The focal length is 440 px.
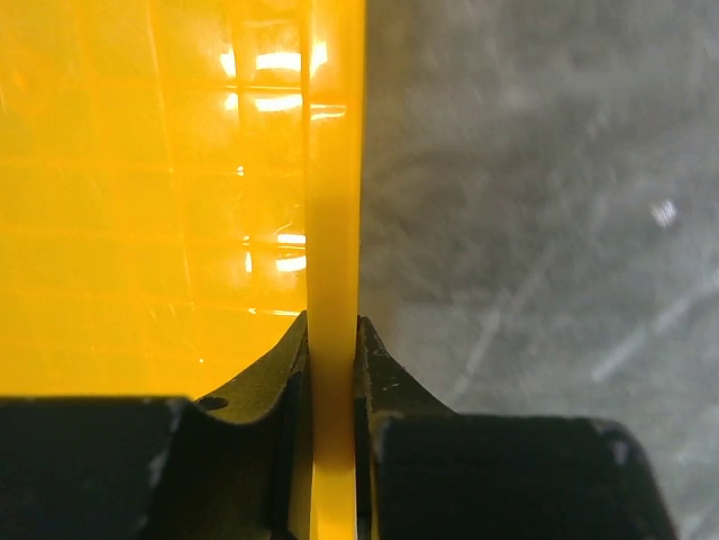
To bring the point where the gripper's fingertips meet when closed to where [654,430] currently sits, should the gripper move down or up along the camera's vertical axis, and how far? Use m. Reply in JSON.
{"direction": "down", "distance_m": 0.044}

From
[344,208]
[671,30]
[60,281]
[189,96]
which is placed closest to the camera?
[344,208]

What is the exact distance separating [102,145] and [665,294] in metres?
0.204

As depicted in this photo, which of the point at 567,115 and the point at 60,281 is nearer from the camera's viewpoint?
the point at 567,115

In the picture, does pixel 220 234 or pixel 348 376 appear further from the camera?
pixel 220 234

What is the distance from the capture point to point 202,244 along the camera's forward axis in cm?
16.5

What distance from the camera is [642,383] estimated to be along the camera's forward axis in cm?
16.4

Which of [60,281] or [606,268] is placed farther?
[60,281]

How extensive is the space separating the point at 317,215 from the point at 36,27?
131 millimetres

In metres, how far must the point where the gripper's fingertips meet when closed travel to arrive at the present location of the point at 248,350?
0.050

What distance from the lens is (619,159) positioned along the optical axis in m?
0.134

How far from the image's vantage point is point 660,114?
0.418 ft

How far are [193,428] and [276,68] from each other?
5.10 inches

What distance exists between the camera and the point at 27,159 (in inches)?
6.36

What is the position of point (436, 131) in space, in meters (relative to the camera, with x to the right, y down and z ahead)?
(0.025, -0.045, 0.141)

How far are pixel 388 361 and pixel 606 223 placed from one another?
92mm

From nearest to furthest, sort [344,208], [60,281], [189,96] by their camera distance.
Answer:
[344,208], [189,96], [60,281]

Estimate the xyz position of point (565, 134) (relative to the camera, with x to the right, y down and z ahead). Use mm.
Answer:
(64, -43, 134)

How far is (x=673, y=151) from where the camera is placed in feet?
0.429

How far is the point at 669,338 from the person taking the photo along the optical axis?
0.155 m

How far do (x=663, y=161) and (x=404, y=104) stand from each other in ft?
0.265

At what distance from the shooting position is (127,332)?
0.184 m

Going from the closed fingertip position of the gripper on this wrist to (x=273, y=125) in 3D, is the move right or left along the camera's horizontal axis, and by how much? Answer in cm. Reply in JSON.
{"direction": "left", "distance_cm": 2.2}

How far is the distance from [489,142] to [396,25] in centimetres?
4.5

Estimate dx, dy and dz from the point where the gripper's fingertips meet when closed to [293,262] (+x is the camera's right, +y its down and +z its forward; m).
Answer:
(-0.018, -0.021, 0.012)

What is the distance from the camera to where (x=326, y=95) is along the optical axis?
0.083 meters

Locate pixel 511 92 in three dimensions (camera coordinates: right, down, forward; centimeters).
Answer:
(4.7, -5.5, 13.2)
